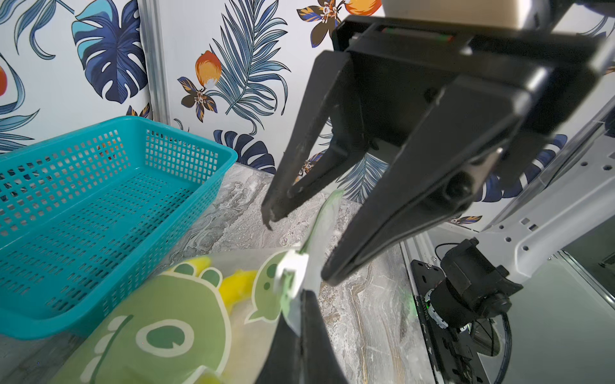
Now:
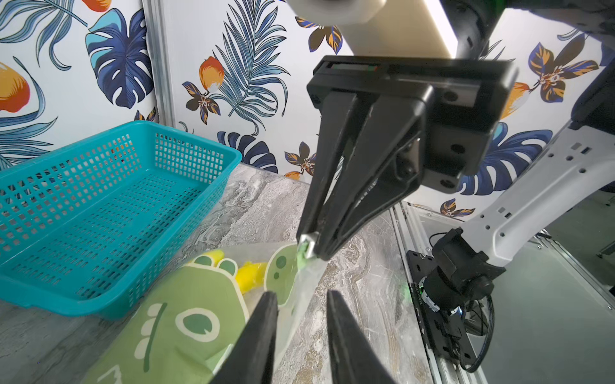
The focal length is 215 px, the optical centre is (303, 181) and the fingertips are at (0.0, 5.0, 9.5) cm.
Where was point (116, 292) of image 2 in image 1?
[87, 305]
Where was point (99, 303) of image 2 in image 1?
[66, 321]
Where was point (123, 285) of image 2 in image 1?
[96, 297]
